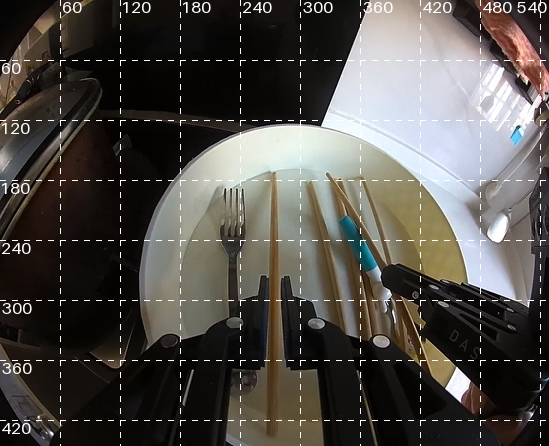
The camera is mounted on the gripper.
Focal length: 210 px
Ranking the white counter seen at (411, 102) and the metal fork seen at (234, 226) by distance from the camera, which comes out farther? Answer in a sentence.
I think the white counter.
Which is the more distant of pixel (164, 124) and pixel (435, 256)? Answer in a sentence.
Pixel (164, 124) lies farther out.
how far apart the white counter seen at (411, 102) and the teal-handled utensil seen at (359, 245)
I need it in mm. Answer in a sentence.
It comes to 291 millimetres.
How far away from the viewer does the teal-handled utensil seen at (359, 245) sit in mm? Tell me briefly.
About 177 millimetres from the camera.
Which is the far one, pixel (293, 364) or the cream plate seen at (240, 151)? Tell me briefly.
the cream plate seen at (240, 151)
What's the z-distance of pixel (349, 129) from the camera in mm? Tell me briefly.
Somewhere near 330 millimetres.
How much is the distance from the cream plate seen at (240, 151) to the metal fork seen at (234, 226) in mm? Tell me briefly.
70 millimetres or so.
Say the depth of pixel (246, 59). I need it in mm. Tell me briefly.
Estimated at 202 millimetres.
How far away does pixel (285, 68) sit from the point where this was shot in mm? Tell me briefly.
207 millimetres from the camera.
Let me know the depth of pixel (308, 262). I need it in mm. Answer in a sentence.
I'd estimate 185 millimetres.
